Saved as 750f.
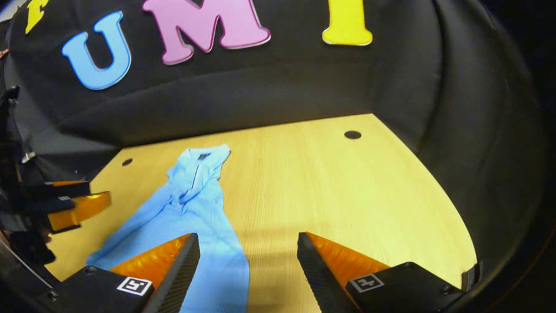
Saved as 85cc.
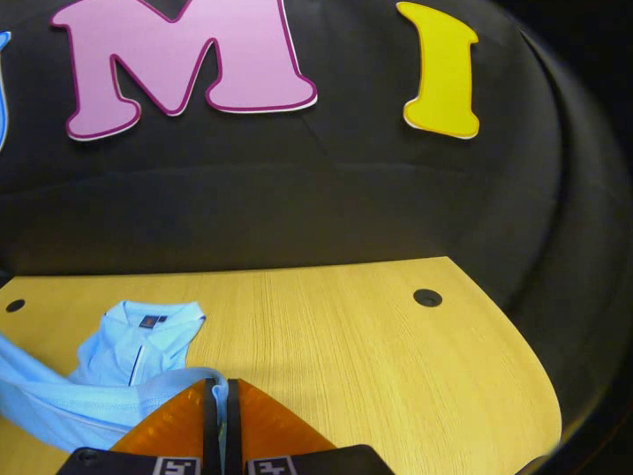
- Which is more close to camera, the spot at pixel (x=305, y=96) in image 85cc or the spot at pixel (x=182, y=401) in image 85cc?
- The nearer one is the spot at pixel (x=182, y=401) in image 85cc.
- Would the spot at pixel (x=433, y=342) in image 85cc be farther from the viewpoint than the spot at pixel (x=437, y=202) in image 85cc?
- Nope.
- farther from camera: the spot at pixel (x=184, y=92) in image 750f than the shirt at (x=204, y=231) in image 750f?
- Yep.
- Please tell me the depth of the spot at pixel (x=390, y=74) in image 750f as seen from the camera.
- Roughly 56.5 cm.
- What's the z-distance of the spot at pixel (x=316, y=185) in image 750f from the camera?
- Looks like 43.6 cm.
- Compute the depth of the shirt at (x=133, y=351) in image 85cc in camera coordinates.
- Roughly 27.9 cm from the viewpoint.
